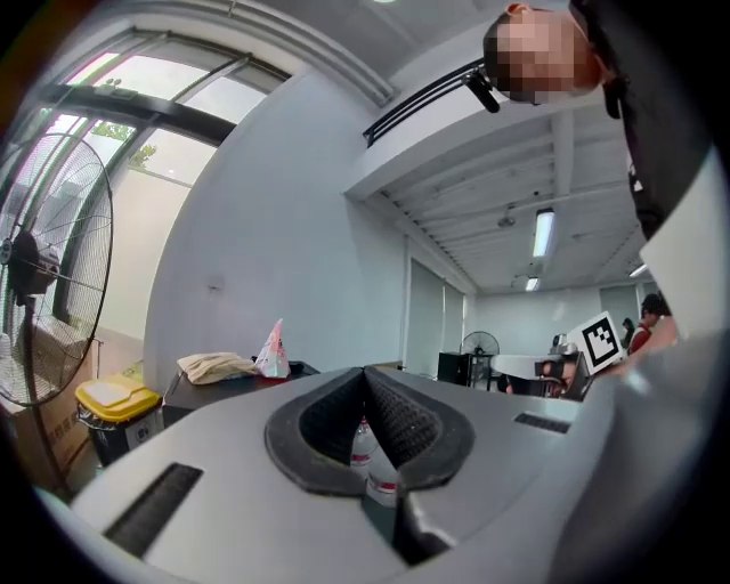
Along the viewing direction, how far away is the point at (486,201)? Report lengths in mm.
1642 millimetres

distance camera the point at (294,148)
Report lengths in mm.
1250 millimetres

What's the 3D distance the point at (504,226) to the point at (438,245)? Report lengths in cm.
138.4 centimetres

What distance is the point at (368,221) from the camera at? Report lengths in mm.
1831 millimetres

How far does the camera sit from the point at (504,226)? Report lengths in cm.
145.1 centimetres

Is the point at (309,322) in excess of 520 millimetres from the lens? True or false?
True

